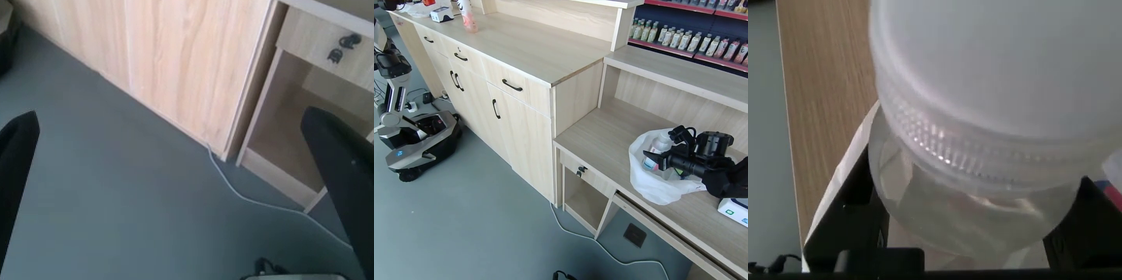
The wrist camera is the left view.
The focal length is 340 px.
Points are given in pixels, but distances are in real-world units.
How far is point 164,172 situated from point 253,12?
2.124 ft

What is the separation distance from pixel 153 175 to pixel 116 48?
48.8cm

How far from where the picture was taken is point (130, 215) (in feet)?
3.775

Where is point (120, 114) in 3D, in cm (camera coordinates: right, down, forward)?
(-28.3, -10.4, 139.8)

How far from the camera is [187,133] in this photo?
138.7 centimetres

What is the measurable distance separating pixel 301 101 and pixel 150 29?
0.647 metres

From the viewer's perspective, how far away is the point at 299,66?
1.103 meters

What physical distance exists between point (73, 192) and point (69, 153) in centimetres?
16.5

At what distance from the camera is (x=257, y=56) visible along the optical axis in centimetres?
92.3

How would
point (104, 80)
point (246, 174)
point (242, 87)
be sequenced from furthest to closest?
point (104, 80) → point (246, 174) → point (242, 87)

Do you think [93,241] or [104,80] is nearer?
[93,241]

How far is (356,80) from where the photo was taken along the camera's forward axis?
822 millimetres

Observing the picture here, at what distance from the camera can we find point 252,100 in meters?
1.086

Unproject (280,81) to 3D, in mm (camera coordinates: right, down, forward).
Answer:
(267, -171, 1054)

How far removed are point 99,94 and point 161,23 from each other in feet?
1.757

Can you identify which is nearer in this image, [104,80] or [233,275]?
[233,275]

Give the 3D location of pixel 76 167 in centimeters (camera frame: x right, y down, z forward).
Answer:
(-41.3, 10.3, 123.0)

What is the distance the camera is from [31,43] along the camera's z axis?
62.21 inches

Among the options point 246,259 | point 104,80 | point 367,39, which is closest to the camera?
point 367,39

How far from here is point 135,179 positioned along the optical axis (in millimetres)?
1235

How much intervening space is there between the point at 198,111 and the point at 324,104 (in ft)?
1.574

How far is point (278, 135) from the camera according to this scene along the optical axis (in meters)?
1.266

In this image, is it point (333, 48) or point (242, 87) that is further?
point (242, 87)
